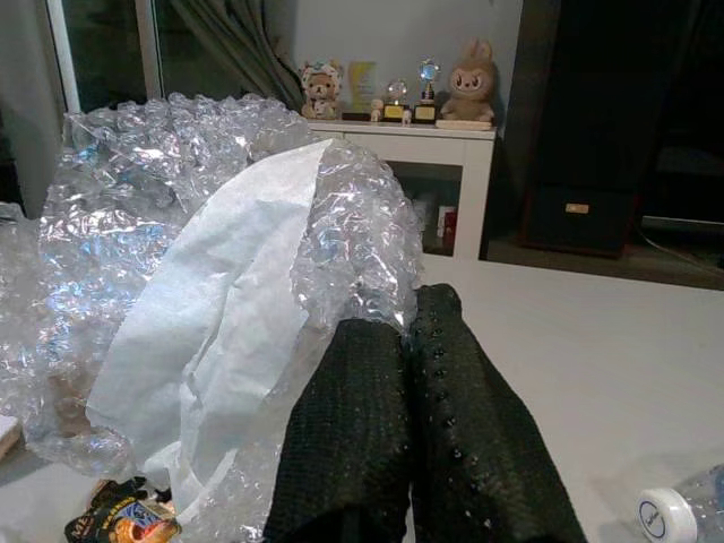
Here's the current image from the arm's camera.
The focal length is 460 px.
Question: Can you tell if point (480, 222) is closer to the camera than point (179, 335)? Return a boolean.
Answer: False

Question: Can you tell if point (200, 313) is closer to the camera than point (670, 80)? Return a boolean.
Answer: True

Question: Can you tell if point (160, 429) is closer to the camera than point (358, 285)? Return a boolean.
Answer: False

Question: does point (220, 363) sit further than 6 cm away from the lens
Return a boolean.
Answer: True

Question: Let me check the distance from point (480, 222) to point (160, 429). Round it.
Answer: 104 cm.

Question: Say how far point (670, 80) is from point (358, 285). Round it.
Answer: 108 cm.

